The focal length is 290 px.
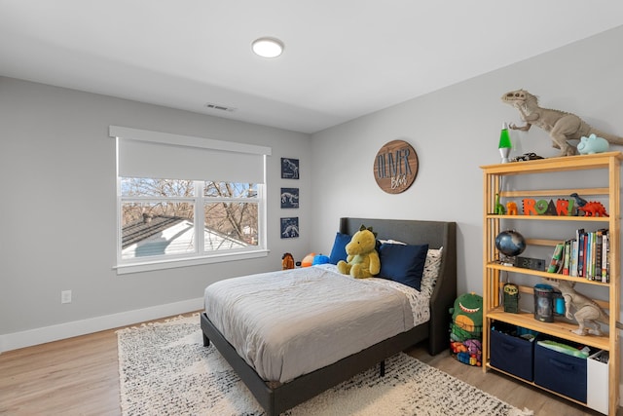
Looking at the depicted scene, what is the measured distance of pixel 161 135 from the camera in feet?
10.8

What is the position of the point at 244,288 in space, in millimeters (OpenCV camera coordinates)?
(-560, 678, 2404)

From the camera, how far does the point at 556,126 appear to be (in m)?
1.97

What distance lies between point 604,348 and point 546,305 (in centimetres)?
37

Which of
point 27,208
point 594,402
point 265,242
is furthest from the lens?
point 265,242

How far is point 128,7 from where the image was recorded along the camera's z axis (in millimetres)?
1708

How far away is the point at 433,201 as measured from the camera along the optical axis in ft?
9.63

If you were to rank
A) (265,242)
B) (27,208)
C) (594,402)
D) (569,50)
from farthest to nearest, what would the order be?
(265,242) → (27,208) → (569,50) → (594,402)

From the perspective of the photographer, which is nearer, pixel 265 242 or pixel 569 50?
pixel 569 50

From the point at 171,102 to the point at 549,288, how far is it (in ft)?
12.9

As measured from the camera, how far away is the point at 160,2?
5.48ft

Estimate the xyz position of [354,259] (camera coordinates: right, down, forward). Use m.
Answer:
(0.44, 0.53, 2.93)

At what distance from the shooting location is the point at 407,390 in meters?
2.02

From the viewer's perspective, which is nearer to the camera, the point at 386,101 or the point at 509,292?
the point at 509,292

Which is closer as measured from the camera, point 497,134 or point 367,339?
point 367,339

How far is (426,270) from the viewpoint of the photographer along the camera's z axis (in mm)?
2656

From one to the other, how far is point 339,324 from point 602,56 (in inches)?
101

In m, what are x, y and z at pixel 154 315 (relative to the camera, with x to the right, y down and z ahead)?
(-1.80, 1.23, 3.29)

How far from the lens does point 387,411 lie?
181cm

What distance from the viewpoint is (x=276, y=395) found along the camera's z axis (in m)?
1.60

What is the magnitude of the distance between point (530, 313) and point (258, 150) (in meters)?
3.46

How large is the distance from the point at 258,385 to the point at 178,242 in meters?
2.41

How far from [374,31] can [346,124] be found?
2.04 m
